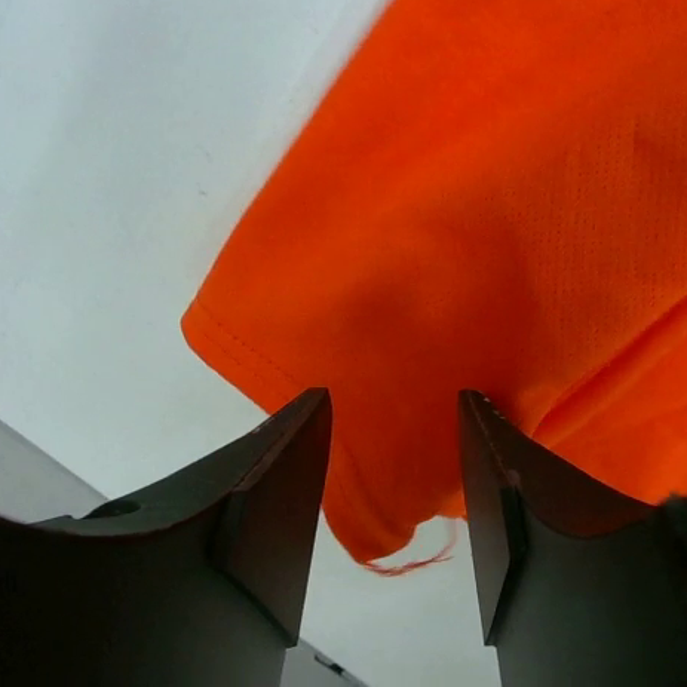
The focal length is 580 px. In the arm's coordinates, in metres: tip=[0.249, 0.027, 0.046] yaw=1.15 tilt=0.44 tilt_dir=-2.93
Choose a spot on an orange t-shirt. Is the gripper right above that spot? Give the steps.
Orange t-shirt: at (592, 201)
Where the gripper would land: (413, 358)
Error right in the image ≈ 0.044 m
Error up in the image ≈ 0.047 m
Image right, in the arm's axes = (cos(yaw), sin(yaw)) = (cos(1.15), sin(1.15)) = (0.408, 0.913)
Image up, in the arm's axes = (-sin(yaw), cos(yaw)) = (-0.913, 0.408)
Move = error right × image right + error up × image up = 0.044 × (0.408, 0.913) + 0.047 × (-0.913, 0.408) = (-0.025, 0.059) m
New position = tip + move = (0.249, 0.027) + (-0.025, 0.059) = (0.224, 0.086) m
Length of the move = √((-0.025)² + 0.059²) = 0.064 m
Lined up (within 0.02 m)? 0.064 ≥ 0.02, so no
